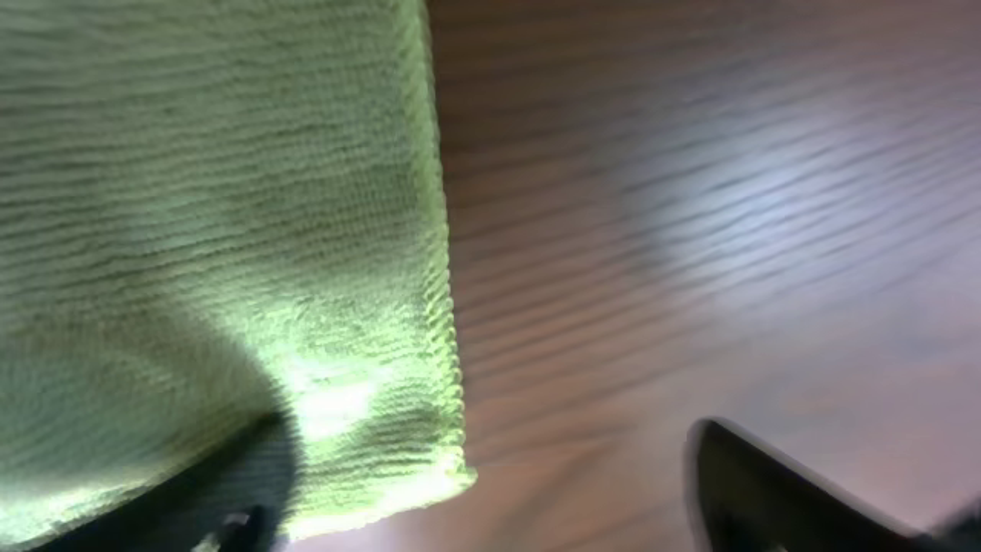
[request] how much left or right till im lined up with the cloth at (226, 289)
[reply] 4.3cm to the left.
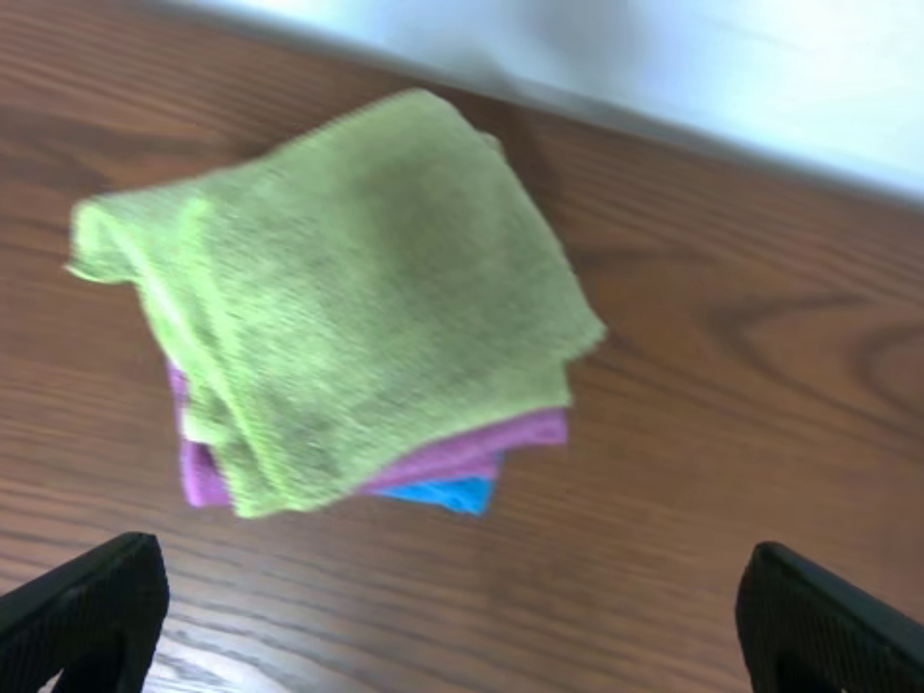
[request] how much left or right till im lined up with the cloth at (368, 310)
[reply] 2.9cm to the left.
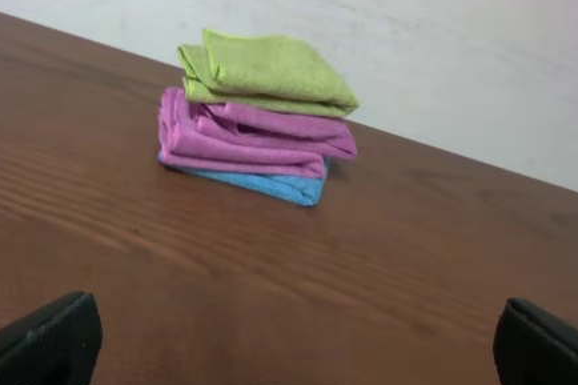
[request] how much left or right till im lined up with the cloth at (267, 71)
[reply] 2.6cm to the left.
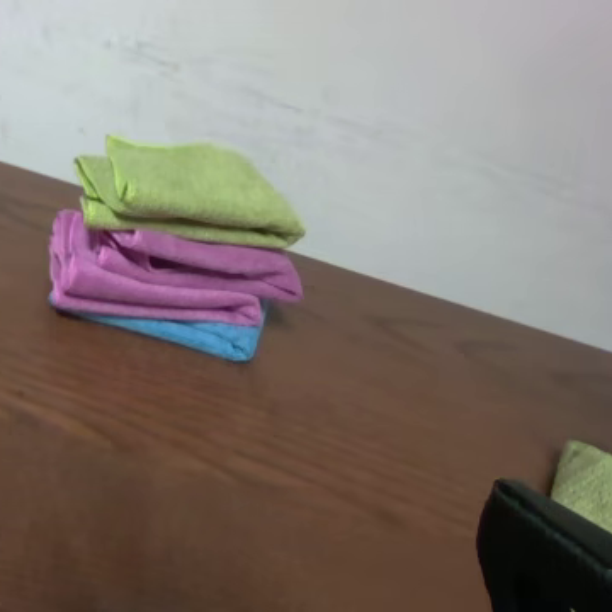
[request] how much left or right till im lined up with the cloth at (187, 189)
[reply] 2.6cm to the left.
